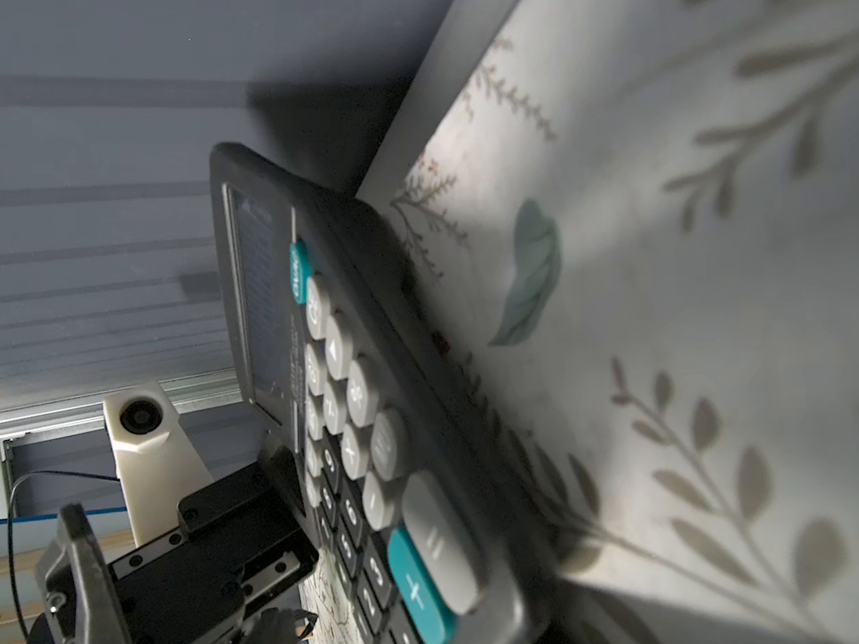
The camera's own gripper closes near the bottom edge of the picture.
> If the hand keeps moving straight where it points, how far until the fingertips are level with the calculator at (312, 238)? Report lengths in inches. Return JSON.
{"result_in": 1.4}
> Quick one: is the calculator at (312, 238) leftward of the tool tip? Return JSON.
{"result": true}
